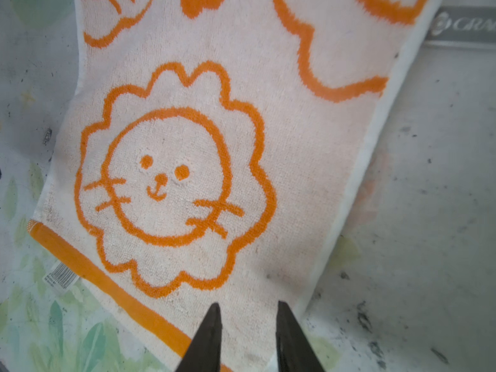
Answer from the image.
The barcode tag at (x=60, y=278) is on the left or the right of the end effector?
left
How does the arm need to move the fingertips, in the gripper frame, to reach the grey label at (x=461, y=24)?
0.103 m to the right / 0.108 m up / 0.063 m forward
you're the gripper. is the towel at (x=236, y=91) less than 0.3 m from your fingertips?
yes
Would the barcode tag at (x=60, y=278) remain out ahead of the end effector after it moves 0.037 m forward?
yes
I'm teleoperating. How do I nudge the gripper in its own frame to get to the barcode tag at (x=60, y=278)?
0.180 m to the left / 0.075 m down / 0.090 m forward
